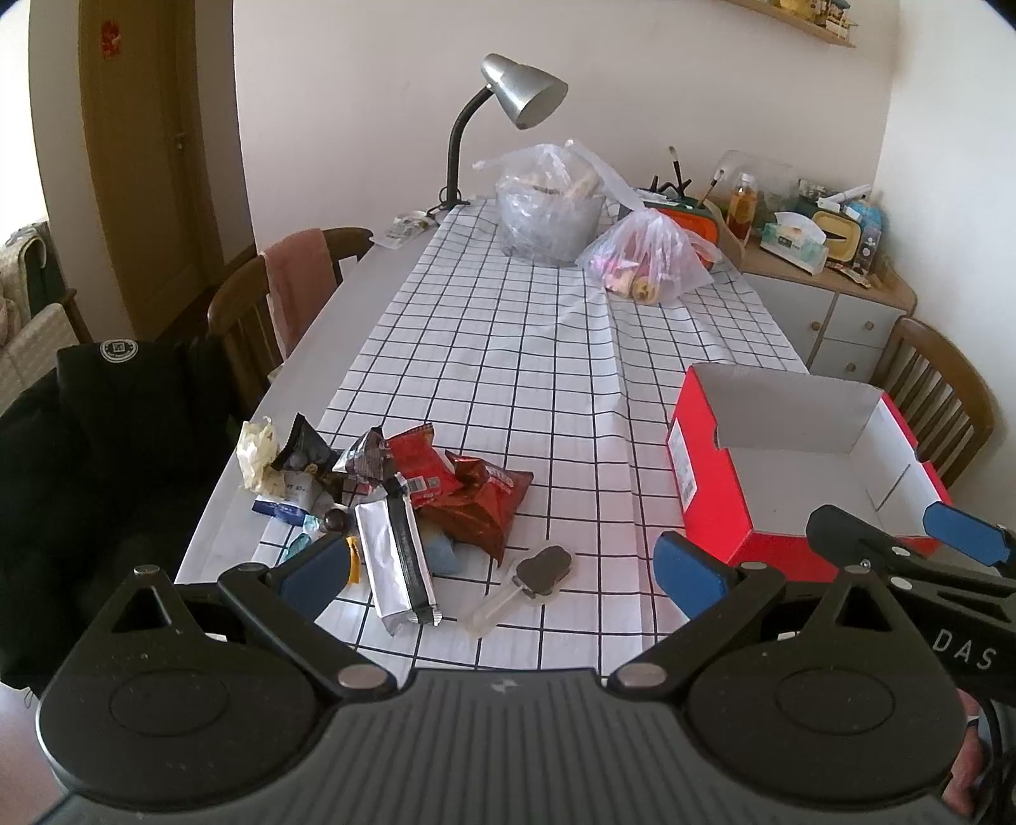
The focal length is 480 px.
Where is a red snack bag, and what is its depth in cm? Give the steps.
Location: (477, 514)
Opposite edges: (459, 541), (488, 462)
Size in pixels = √((488 - 459)² + (541 - 462)²) = 84 px
Physical size ≈ 7.0 cm
Distance = focal length × physical size / size in pixels = 480 × 7.0 / 84 = 40.0 cm
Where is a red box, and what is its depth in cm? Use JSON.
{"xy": [763, 445], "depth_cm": 49.7}
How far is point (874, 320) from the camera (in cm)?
91.2
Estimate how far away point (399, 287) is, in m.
0.754
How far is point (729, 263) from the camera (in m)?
0.905
